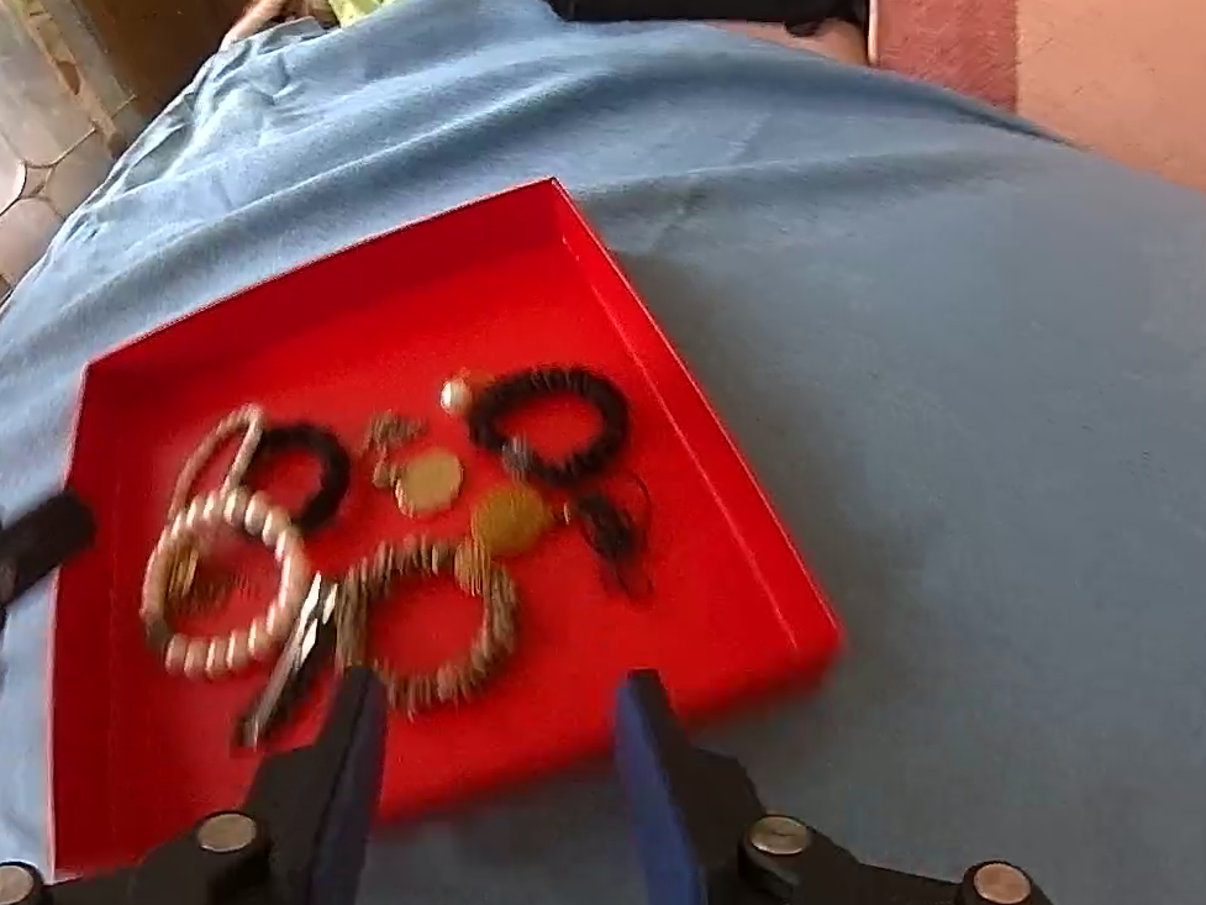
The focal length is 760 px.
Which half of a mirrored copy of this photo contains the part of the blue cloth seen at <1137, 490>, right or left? left
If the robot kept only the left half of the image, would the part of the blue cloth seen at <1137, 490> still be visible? no
